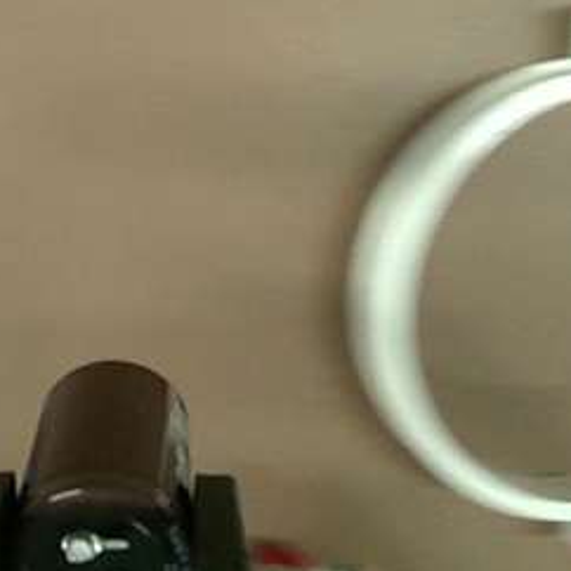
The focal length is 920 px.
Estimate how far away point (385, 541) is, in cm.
34.3
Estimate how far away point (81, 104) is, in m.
0.299
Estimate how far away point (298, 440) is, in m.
0.331
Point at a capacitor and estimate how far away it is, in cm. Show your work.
Location: (100, 508)
Edge pixels: (20, 504), (189, 504)
Span in pixels = 189 - 20 = 169 px
Physical span ~ 2.7 cm
Distance from the camera = focal length * physical span / span in pixels = 920 * 2.7 / 169 = 14.7 cm
